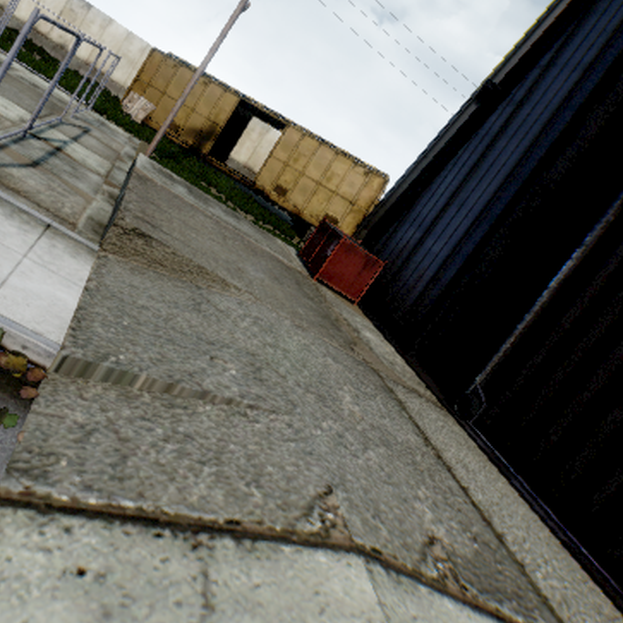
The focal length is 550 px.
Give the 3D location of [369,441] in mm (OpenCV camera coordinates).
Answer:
(530, 1236, 5873)

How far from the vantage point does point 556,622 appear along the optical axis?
5152 mm

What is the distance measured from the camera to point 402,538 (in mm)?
4559

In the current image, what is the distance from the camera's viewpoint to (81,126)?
14.1 m

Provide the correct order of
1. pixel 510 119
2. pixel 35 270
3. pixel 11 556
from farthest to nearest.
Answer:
pixel 510 119 → pixel 35 270 → pixel 11 556

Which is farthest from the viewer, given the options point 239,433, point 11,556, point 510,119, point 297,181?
point 297,181

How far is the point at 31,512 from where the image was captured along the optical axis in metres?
3.20

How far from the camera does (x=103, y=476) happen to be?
3664mm

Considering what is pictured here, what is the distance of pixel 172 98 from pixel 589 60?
18469 mm

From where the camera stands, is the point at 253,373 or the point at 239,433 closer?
the point at 239,433

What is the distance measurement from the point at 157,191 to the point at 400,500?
723cm

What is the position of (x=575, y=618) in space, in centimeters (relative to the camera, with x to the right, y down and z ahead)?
(216, 250, 549)

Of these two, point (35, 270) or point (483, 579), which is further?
point (35, 270)

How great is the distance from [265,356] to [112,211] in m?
4.40

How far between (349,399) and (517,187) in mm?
6591

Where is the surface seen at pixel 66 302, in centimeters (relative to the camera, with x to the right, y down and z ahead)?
(-242, -9, 518)

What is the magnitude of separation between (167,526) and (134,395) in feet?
4.52

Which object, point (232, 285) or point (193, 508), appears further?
point (232, 285)

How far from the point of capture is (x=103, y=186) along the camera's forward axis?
32.7 feet

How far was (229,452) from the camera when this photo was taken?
4.39 m

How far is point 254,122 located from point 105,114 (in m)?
13.1

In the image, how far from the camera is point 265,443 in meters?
4.67

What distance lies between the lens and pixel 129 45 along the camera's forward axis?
2815cm
